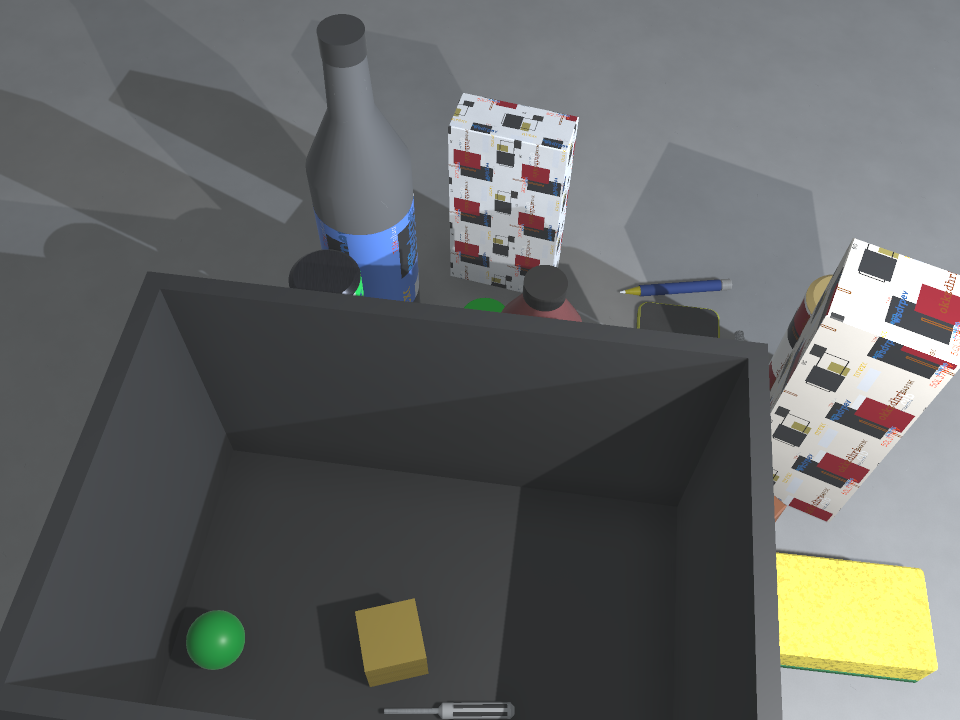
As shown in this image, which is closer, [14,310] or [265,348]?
[265,348]

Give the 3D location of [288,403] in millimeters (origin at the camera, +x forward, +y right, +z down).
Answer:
(675, -138, 31)

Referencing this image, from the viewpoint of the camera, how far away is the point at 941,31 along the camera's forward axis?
1052 mm

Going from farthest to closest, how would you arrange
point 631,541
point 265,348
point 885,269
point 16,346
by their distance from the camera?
point 16,346, point 631,541, point 265,348, point 885,269

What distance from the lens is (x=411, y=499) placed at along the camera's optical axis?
0.735 m

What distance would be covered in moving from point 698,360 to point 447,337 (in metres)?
0.152

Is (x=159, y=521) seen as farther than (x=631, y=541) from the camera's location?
No

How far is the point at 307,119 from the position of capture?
37.88 inches

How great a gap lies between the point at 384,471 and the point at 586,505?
0.162 metres

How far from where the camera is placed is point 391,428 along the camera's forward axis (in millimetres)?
687

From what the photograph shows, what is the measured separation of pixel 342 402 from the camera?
66.3 centimetres

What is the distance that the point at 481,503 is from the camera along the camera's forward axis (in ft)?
2.407

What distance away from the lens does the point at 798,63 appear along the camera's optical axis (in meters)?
1.019

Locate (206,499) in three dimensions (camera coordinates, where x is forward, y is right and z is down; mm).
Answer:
(704, -205, 105)

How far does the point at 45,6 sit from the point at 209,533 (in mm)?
687

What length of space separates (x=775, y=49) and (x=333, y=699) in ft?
2.665

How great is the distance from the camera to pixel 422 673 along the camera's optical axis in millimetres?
659
